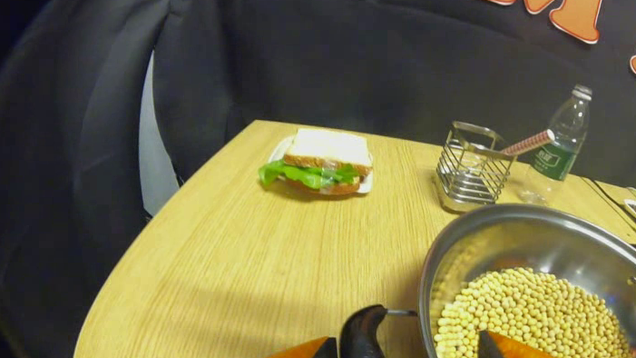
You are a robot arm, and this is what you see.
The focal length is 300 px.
Prompt: Range to the steel pot located at (546, 252), in inches? Return JSON.
Response: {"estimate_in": 8}

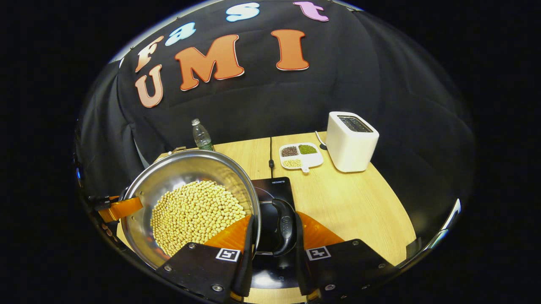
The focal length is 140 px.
Prompt: Range to the white toaster located at (351, 141), in inches? Return JSON.
Response: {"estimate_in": 12}

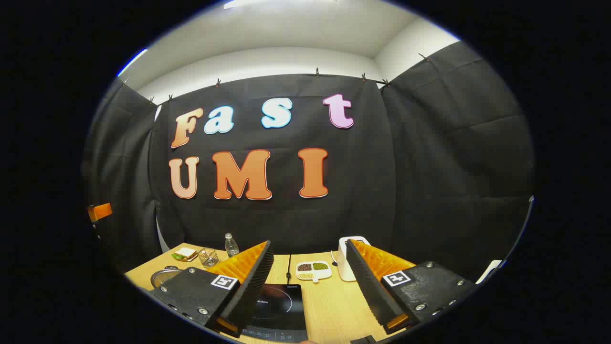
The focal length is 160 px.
Prompt: Range to the bottle located at (232, 245), in inches? Return JSON.
Response: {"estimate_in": 21}

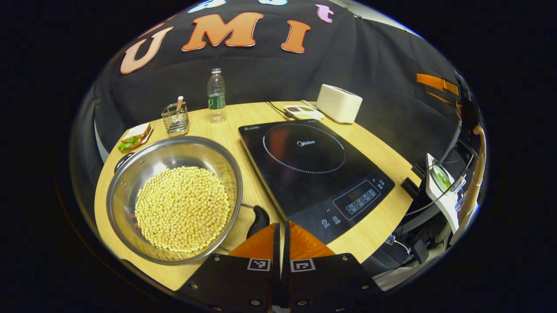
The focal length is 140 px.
Prompt: Range to the white toaster located at (338, 104), in inches? Return JSON.
Response: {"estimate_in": 20}

